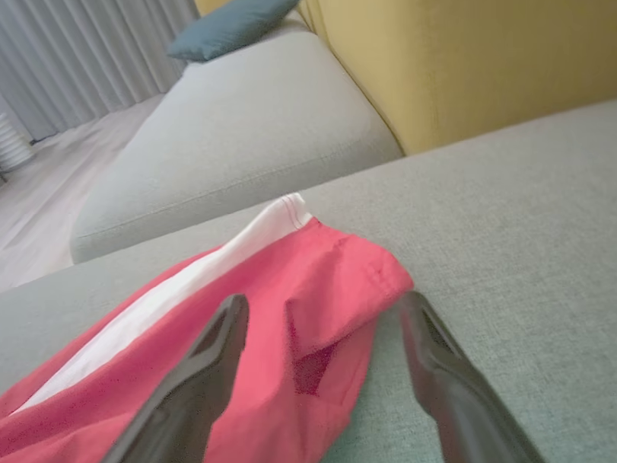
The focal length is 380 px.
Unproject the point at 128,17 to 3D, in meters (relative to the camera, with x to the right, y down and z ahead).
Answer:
(-1.460, -1.722, 3.239)

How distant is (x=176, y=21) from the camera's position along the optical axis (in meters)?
3.281

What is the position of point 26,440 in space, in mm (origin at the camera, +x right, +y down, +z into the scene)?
(-140, 103, 174)

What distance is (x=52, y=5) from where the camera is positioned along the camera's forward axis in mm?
3139

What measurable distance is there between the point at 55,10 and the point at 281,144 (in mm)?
3625

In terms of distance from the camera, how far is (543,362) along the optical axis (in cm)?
16.4

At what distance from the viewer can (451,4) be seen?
0.412 m

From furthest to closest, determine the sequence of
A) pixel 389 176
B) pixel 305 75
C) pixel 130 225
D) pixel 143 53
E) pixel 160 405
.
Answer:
pixel 143 53 → pixel 305 75 → pixel 130 225 → pixel 389 176 → pixel 160 405

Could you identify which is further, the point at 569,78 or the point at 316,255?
the point at 569,78

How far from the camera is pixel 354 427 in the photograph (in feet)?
0.541

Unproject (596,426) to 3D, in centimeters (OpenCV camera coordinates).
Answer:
(11.7, 7.8, 13.8)

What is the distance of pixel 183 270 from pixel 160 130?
0.658 m

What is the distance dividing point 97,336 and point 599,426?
0.854 feet

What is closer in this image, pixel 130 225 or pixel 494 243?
pixel 494 243

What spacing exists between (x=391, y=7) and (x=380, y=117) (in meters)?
0.170

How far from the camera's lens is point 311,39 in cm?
125.3

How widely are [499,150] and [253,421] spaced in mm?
315

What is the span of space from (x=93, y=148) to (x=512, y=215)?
2.942m

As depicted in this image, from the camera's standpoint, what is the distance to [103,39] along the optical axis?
3288 mm

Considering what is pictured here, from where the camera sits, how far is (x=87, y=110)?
3.557 meters

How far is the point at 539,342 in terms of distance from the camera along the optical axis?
0.172 m

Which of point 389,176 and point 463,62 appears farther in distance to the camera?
point 463,62

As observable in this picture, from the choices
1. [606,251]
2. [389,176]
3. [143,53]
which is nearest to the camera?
[606,251]
